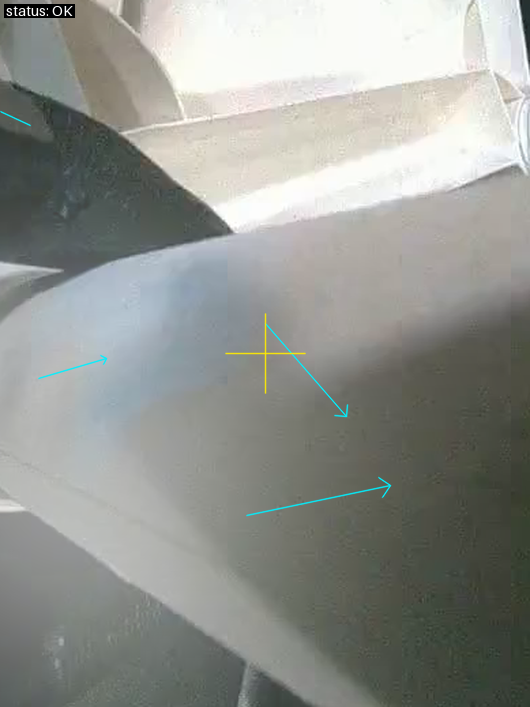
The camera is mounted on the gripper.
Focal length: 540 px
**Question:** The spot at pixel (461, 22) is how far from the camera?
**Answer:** about 249 mm

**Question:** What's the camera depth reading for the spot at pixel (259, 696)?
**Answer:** about 198 mm

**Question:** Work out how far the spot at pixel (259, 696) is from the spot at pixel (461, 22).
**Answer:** about 299 mm

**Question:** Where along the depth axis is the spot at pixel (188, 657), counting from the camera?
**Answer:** about 180 mm

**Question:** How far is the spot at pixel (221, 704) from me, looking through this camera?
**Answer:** about 188 mm

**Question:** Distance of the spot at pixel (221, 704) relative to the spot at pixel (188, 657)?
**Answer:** about 25 mm

